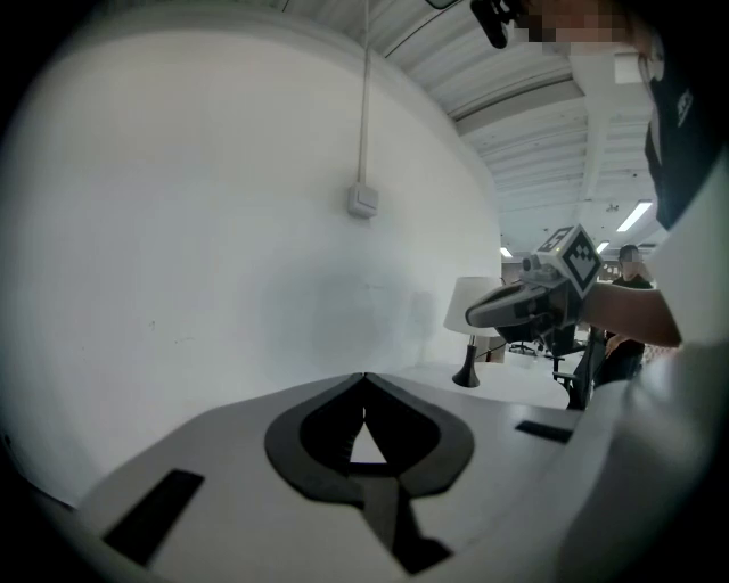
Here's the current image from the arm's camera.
Looking at this photo, would you say the spot at (245, 185) is nearer to the camera than the spot at (341, 226)?
[A] No
[B] Yes
Answer:
B
In three-dimensional space, how far apart are the spot at (245, 185) and the spot at (449, 317)?
[A] 69.1 centimetres
[B] 29.9 centimetres
[C] 19.7 centimetres
[D] 45.4 centimetres
Answer:
A
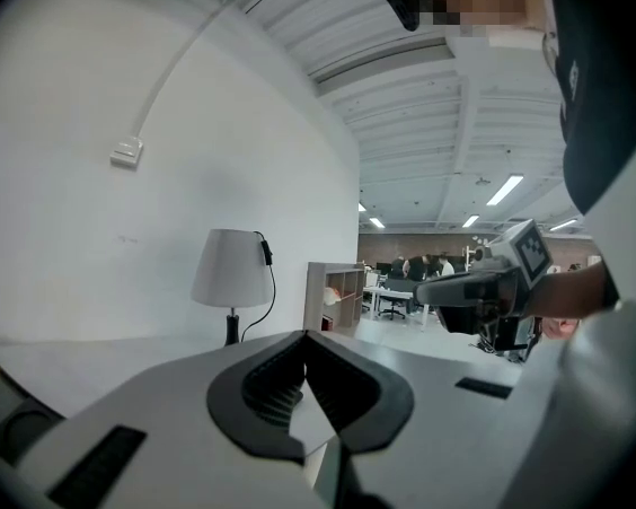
Looking at this photo, would you say the spot at (416, 336) is nearer to the camera than the spot at (312, 324)?
[A] No
[B] Yes
Answer:
A
In three-dimensional space, how far apart are the spot at (421, 317) and the spot at (238, 101)?
[A] 1003.3 centimetres
[B] 471.6 centimetres
Answer:
B
